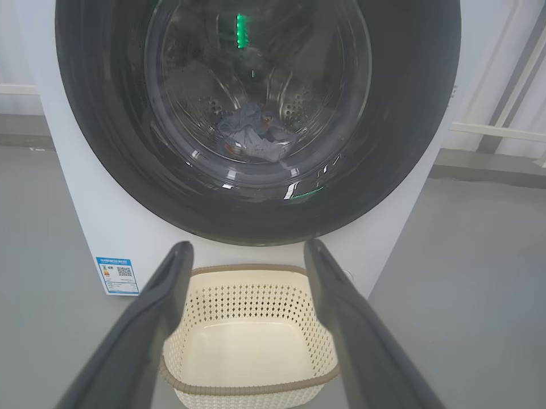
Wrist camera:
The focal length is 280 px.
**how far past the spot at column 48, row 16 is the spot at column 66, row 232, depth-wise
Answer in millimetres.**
441

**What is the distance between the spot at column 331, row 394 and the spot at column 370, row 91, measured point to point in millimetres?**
492

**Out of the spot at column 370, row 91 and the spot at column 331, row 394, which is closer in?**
spot at column 370, row 91

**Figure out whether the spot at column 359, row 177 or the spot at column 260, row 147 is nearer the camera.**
spot at column 359, row 177

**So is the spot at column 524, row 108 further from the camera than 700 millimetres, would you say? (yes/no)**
Yes.

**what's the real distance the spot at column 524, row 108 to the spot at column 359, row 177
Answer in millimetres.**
1351

